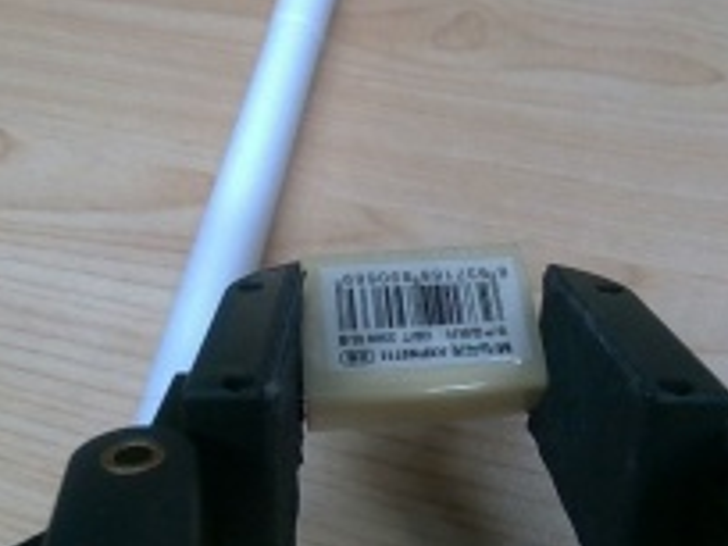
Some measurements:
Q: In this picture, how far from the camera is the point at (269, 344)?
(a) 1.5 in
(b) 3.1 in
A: (b)
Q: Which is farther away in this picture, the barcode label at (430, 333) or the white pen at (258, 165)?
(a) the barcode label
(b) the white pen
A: (b)
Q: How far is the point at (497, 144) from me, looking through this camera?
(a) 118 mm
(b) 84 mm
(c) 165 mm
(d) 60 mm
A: (c)
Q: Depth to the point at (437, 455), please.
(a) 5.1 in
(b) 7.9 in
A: (a)
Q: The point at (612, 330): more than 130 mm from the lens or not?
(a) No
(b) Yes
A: (a)
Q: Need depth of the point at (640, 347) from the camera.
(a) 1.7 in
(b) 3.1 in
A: (b)
